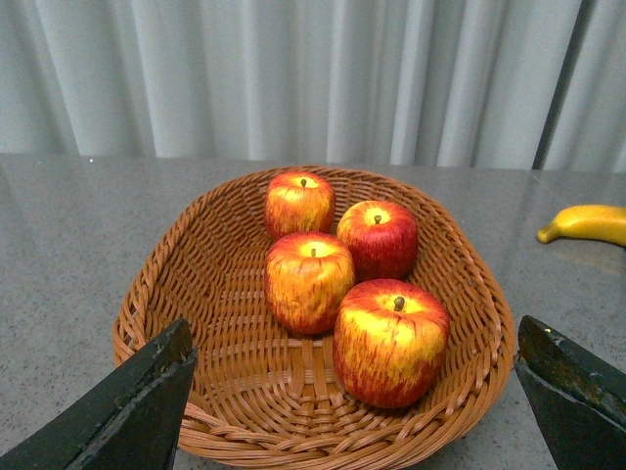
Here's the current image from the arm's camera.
Relative to the jaws, the side-to-side position of the wicker basket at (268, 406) is 37 millimetres left.
Right now, the apple at (392, 327) is 109 millimetres from the gripper tips.
In the end effector frame, the vertical misalignment between the approach axis and the wicker basket is 138 millimetres down.
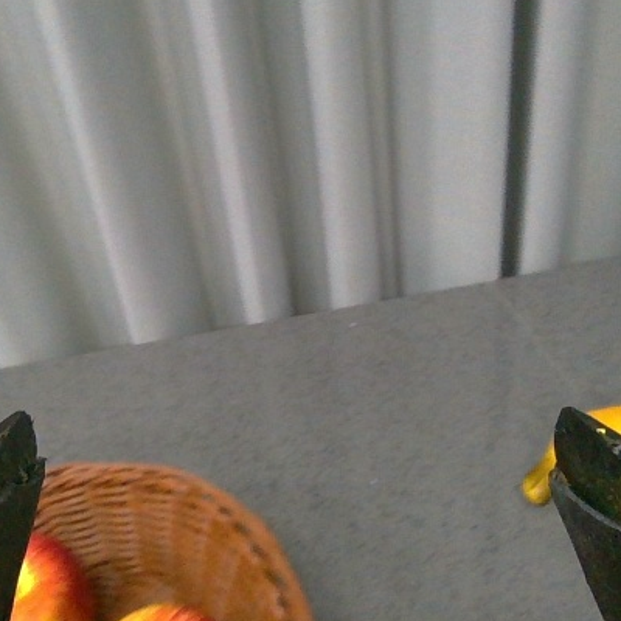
Relative to the jaws, the side-to-side position of the wicker basket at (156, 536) is 49 millimetres left.
Right now, the apple at (52, 620) is 234 millimetres from the gripper tips.
In the end effector frame, the vertical misalignment between the approach axis and the wicker basket is 223 millimetres down.
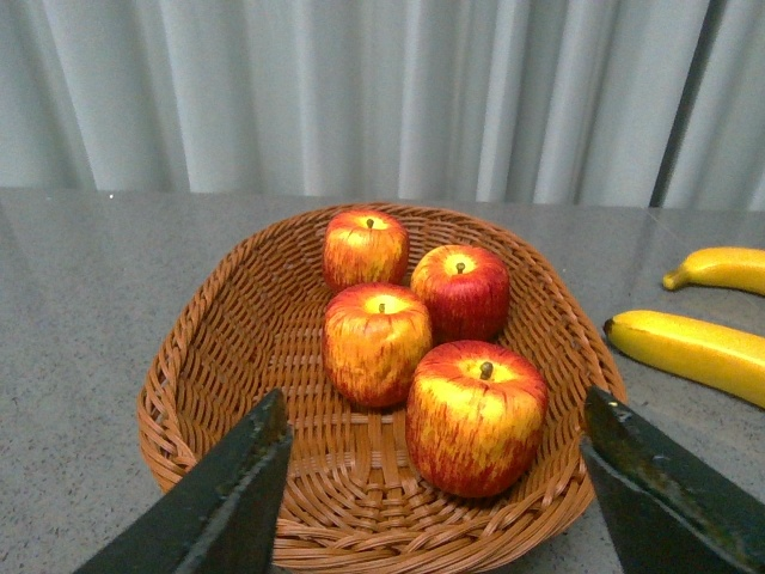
Relative to the jaws, the side-to-side position of the apple at (476, 403) is 30 millimetres right.
Right now, the wicker basket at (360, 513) is 156 millimetres from the gripper tips.
In the end effector frame, the vertical misalignment between the approach axis and the apple at (476, 403) is 75 millimetres down.
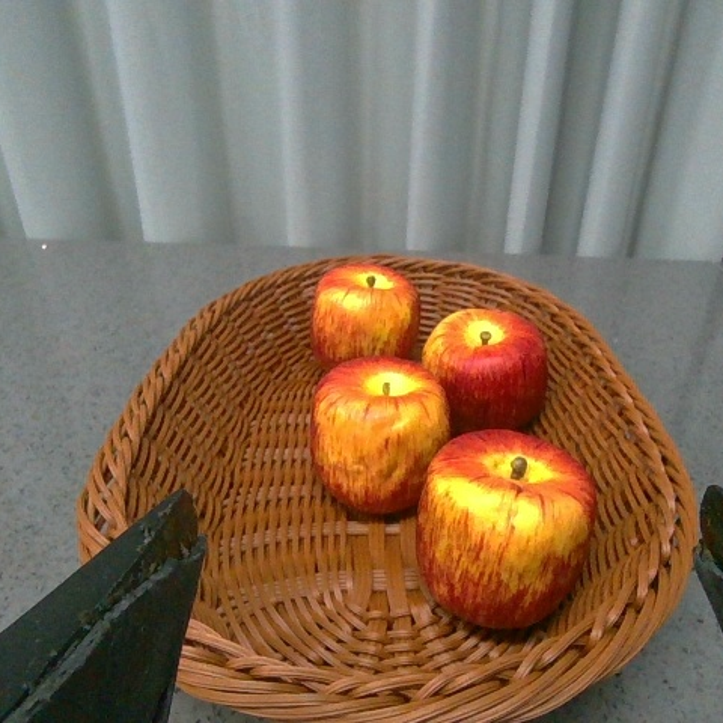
Relative to the jaws, the side-to-side position of the wicker basket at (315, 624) is 37 millimetres left.
Right now, the apple at (506, 505) is 109 millimetres from the gripper tips.
In the end effector frame, the vertical misalignment between the approach axis and the wicker basket is 138 millimetres down.
